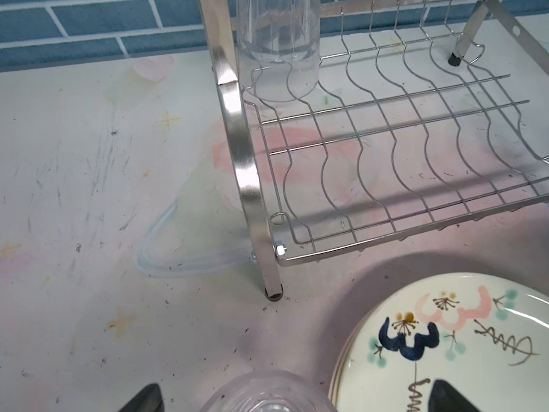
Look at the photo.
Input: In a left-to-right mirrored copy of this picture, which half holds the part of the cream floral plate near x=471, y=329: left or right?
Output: left
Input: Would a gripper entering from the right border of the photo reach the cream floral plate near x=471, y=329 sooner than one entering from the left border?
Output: yes
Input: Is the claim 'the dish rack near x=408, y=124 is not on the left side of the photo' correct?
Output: yes
